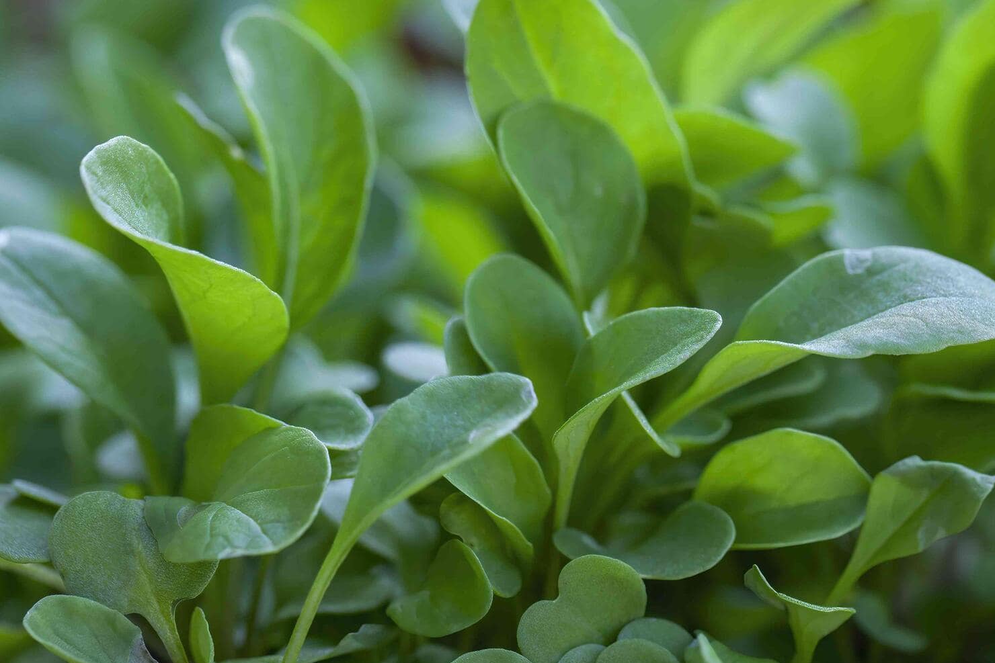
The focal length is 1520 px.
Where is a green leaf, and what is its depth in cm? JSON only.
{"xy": [856, 316], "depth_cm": 21.2}
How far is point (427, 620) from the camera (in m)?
0.217
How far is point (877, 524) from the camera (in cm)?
22.1
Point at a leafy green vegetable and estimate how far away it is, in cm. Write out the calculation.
Position in the image: (304, 150)
Endpoints: (280, 13), (329, 297)
Apparent size = sqrt((329 - 280)**2 + (297 - 13)**2) = 288 px
Physical size ~ 4.6 cm
Depth = focal length * physical size / apparent size = 1520 * 4.6 / 288 = 24.3 cm
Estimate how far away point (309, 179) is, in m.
0.244
